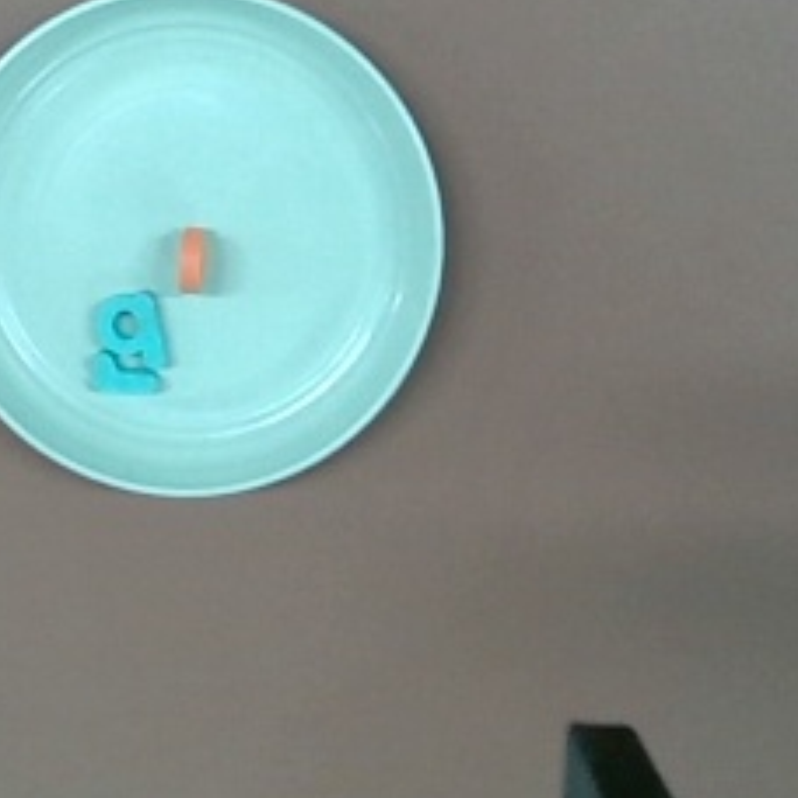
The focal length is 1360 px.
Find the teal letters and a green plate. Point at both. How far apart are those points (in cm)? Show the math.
Teal letters: at (131, 348), depth ≈ 54.2 cm
Green plate: at (330, 148), depth ≈ 53.2 cm
Gap across the image ≈ 11.2 cm
Depth gap = 54.2 − 53.2 = 1.0 cm
Total distance = √(gap across the image² + depth gap²) = √(11.2² + 1.0²) = 11.2 cm
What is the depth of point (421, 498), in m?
0.56
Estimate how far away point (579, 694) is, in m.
0.57
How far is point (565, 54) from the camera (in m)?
0.53
